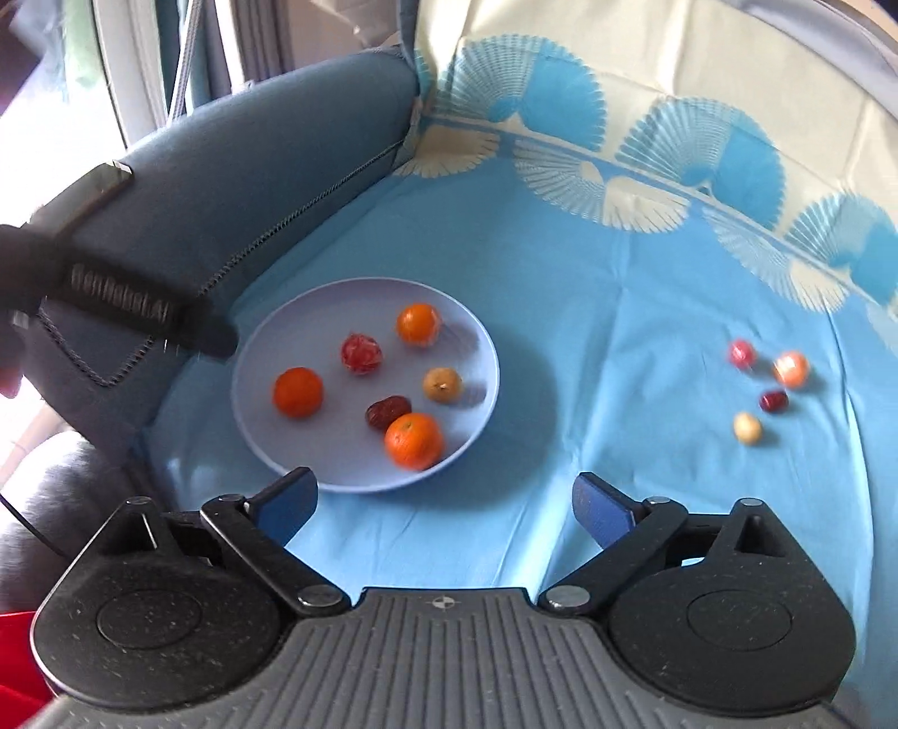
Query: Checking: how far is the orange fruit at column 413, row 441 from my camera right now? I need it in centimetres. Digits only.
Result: 26.1
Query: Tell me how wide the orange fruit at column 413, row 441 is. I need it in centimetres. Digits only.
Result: 3.7
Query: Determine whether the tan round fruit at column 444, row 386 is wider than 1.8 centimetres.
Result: Yes
